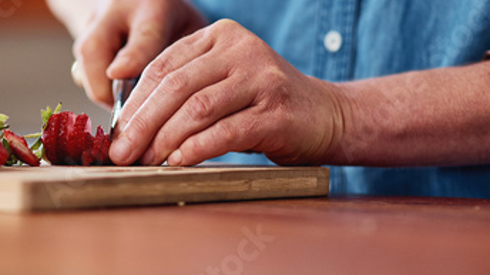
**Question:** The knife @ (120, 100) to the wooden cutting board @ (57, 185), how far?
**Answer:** Looks like 196 mm.

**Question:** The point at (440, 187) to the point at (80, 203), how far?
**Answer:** Looks like 325 mm.

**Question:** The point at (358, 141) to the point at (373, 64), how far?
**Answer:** Looks like 129 mm.

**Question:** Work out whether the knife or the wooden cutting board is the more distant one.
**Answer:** It would be the knife.

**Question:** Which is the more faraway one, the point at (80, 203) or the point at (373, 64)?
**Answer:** The point at (373, 64) is more distant.

